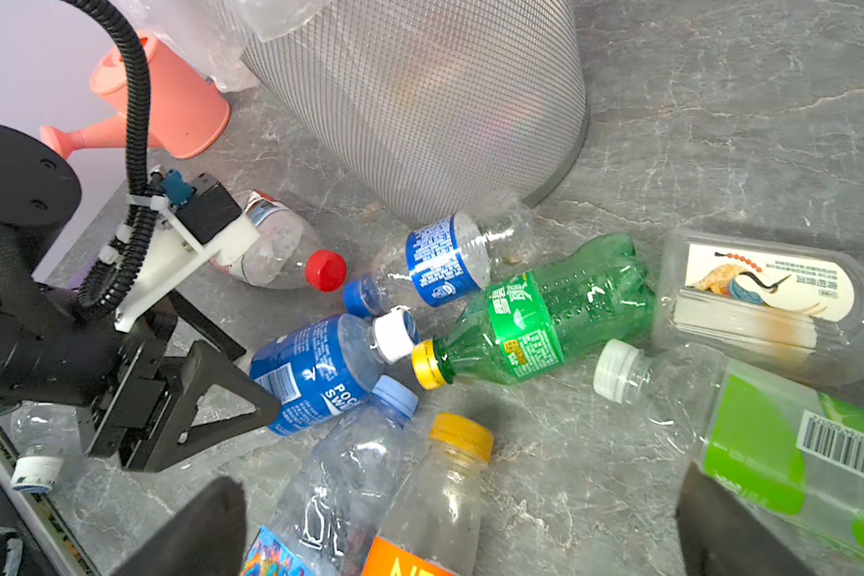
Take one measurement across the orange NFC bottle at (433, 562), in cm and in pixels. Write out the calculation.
Physical span ~ 5.5 cm
Endpoints: (373, 543), (470, 575)
Apparent span = sqrt((470 - 373)**2 + (575 - 543)**2) = 102 px
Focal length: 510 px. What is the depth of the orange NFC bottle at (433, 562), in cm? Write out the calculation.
Depth = focal length * physical span / apparent span = 510 * 5.5 / 102 = 27.5 cm
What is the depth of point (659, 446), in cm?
30.0
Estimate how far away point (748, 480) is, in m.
0.235
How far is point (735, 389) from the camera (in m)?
0.250
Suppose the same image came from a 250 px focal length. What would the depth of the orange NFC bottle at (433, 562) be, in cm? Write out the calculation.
Depth = focal length * physical span / apparent span = 250 * 5.5 / 102 = 13.5 cm
